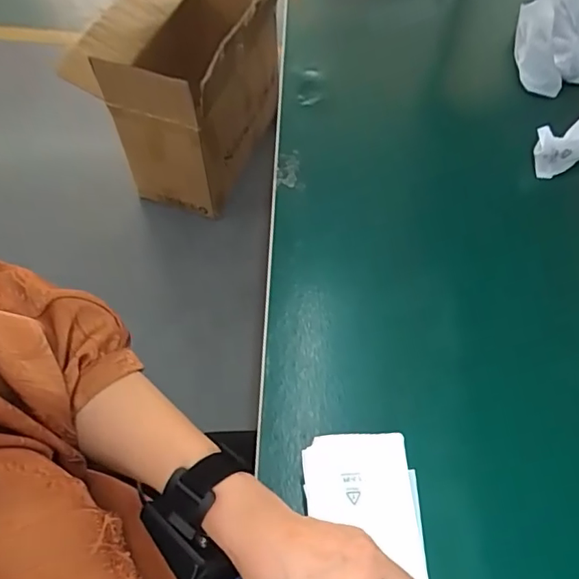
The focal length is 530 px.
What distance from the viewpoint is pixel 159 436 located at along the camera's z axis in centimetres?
38.1

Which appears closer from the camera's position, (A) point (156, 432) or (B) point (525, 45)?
(A) point (156, 432)

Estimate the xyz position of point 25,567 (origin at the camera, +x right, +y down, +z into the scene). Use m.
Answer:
(-0.124, 0.132, 0.242)

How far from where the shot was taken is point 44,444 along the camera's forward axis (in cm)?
33.1

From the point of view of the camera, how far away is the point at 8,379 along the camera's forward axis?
1.034 ft

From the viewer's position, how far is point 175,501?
0.348m

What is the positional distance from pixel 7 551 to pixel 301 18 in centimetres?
87.1

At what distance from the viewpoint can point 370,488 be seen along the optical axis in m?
0.392

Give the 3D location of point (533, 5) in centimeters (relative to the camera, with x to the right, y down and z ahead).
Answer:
(33.7, -37.3, 78.8)

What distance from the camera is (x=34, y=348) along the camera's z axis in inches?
13.58

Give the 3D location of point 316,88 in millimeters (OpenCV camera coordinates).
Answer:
(39, -236, 722)

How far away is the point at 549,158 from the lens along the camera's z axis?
0.625m

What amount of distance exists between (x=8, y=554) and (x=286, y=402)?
0.843 feet

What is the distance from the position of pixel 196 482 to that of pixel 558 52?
0.704 m

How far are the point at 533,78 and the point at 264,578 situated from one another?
688mm

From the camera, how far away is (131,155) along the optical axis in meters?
1.630

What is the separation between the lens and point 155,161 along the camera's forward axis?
1591 millimetres

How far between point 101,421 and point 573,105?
27.21 inches

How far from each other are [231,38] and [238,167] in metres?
0.366
